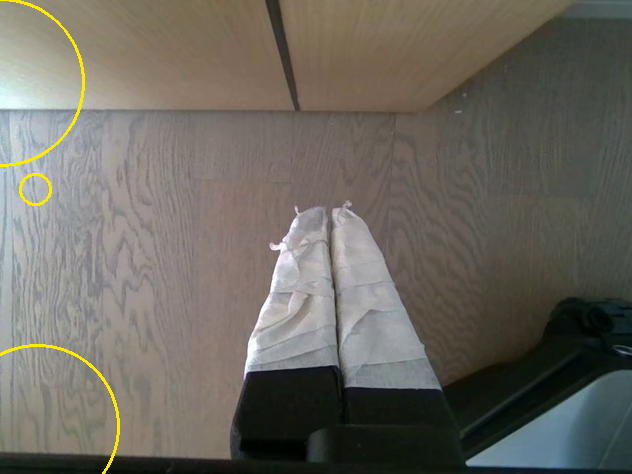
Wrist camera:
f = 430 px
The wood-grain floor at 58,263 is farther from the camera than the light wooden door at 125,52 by 27 centimeters.
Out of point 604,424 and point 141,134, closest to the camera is point 604,424.
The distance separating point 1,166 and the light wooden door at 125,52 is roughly 39 centimeters.
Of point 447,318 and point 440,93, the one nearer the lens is point 440,93.
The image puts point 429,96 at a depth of 45 centimeters.
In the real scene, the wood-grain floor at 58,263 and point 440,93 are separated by 54 centimeters, point to point.
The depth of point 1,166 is 56 centimeters.
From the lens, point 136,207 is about 57 centimeters away.
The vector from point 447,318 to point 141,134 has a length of 48 centimeters.
